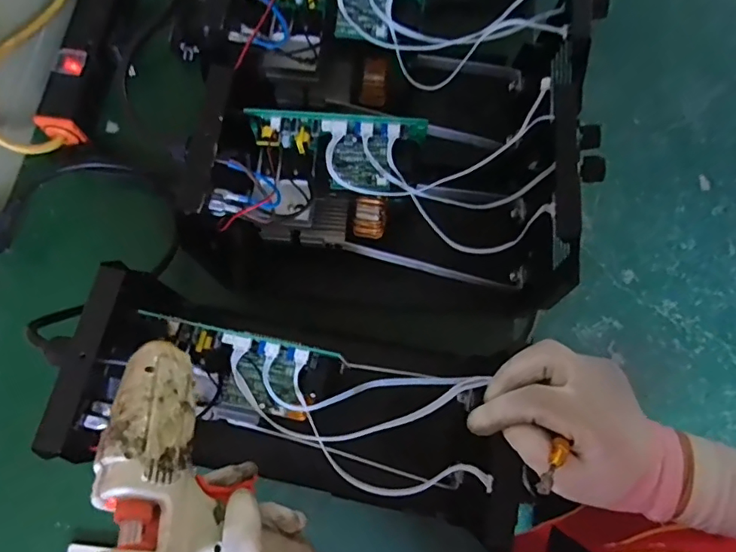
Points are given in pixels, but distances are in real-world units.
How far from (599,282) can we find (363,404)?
109.1 centimetres

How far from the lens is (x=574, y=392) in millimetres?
303

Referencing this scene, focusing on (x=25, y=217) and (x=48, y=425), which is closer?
(x=48, y=425)

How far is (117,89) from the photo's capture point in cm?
65.3

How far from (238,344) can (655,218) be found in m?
1.376

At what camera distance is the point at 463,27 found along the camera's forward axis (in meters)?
0.689

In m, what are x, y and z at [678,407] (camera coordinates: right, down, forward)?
(0.796, 0.336, 1.314)

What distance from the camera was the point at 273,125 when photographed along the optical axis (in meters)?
0.432

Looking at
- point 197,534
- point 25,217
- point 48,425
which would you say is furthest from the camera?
point 25,217

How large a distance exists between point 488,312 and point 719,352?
1.095 m

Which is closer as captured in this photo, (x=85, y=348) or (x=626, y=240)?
(x=85, y=348)

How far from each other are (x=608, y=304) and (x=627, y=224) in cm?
23.1

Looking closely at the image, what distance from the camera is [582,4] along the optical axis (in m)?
0.411

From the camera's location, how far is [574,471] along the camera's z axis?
30.9 centimetres

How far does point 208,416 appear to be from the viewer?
0.422 meters

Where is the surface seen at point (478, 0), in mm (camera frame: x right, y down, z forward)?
(143, -357, 664)

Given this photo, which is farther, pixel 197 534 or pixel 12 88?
pixel 12 88

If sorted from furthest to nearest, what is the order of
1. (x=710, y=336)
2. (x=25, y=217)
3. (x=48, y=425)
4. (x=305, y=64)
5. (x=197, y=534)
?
1. (x=710, y=336)
2. (x=25, y=217)
3. (x=305, y=64)
4. (x=48, y=425)
5. (x=197, y=534)

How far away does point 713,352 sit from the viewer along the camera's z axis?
132.2 centimetres

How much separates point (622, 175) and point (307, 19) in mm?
1205

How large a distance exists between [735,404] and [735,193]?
582 millimetres

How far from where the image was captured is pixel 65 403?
1.114 feet

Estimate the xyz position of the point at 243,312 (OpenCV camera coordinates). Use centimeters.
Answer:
(-13.4, 3.9, 54.7)
